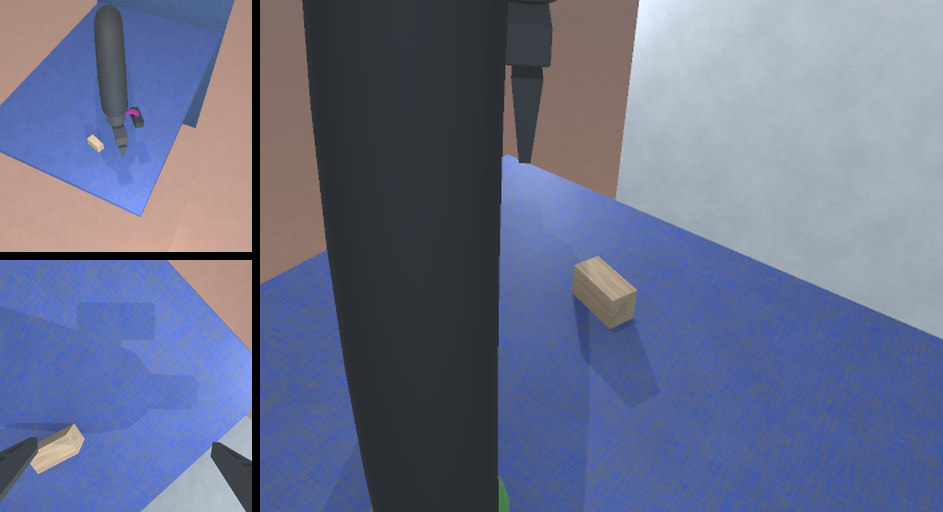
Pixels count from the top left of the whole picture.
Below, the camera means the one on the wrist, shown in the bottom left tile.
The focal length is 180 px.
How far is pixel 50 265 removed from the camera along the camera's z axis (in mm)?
209

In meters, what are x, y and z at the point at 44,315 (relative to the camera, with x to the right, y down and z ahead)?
(-0.101, -0.089, 0.221)

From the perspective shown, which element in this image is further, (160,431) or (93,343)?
(160,431)

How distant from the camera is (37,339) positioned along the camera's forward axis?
0.23 metres

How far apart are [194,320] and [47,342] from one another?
19.0cm

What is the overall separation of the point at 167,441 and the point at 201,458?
56.3 cm

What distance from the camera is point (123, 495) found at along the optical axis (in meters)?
0.28

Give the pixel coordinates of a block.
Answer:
(57, 448)

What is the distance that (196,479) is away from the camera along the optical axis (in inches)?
26.00

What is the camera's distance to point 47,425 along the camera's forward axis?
25.4cm

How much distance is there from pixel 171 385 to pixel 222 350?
8.2cm

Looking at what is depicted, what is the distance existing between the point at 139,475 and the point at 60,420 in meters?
0.15

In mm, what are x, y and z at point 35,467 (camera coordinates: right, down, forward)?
(-116, 104, 229)

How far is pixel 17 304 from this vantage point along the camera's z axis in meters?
0.22

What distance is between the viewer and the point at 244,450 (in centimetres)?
59.0

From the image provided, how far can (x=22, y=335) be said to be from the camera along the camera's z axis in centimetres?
22.7

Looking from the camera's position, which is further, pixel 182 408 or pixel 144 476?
pixel 144 476
